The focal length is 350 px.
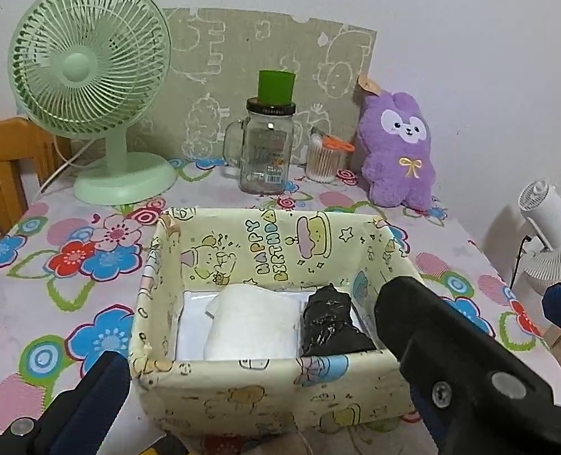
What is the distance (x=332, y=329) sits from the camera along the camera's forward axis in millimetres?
260

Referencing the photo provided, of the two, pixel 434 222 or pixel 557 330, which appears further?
pixel 557 330

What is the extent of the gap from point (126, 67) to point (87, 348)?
11.89 inches

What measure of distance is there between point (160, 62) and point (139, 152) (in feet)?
0.829

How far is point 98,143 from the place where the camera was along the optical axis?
573mm

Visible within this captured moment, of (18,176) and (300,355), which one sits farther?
(18,176)

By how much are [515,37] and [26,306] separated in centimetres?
95.2

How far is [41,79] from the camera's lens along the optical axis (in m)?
0.309

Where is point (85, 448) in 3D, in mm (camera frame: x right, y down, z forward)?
(-51, 57, 66)

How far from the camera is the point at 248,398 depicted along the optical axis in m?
0.169

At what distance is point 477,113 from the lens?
62.9 centimetres

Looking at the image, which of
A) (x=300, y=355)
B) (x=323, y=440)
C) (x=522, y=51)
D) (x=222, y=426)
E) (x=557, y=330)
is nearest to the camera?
(x=222, y=426)

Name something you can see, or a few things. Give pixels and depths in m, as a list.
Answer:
- green cup (276,88): 0.456 m
- folded white towel (251,333): 0.255 m
- flowered table (41,313): 0.273 m
- rolled black cloth (330,325): 0.267 m
- green fan (92,62): 0.314 m
- cotton swab jar (324,154): 0.564 m

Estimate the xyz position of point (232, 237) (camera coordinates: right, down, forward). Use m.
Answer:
(-0.040, 0.009, 0.287)

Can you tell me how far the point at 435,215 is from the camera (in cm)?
55.6

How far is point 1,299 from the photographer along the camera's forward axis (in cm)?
27.5

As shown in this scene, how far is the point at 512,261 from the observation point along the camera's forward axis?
87.5cm

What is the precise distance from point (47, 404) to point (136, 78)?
34.8cm
